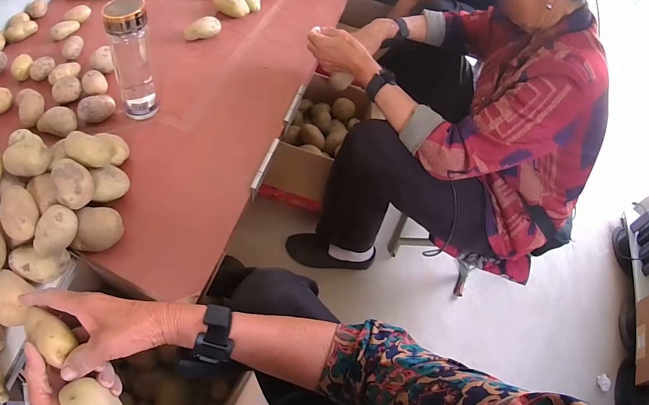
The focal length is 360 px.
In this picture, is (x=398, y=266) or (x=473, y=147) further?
(x=398, y=266)

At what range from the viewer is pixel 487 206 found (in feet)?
2.07

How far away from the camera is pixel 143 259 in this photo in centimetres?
42.6

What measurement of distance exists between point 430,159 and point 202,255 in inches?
14.62

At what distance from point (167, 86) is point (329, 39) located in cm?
31.3

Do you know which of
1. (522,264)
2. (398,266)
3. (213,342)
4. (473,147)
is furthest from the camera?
(398,266)

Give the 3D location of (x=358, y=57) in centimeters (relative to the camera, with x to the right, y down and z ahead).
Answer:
(6.6, -24.7, 58.0)

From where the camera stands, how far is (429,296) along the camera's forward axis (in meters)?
0.98

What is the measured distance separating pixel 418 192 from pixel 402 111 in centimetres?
14.1

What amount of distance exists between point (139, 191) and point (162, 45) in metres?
0.37

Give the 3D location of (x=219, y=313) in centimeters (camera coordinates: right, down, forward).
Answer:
(-9.6, 10.8, 31.9)

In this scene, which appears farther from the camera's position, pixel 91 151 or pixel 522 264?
pixel 522 264

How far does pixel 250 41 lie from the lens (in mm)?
698

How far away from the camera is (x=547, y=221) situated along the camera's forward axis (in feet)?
2.17

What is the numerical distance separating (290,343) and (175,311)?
0.372ft

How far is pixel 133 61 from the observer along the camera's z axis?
0.45 metres

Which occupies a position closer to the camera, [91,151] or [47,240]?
[47,240]

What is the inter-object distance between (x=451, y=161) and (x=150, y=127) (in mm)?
490

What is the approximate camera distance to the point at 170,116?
555 mm

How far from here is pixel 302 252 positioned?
0.90 metres

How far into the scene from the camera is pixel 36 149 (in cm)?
35.1

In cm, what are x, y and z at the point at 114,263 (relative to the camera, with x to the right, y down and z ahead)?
(-27.4, 9.0, 41.2)

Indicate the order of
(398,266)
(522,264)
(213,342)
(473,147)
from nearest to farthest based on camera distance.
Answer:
1. (213,342)
2. (473,147)
3. (522,264)
4. (398,266)
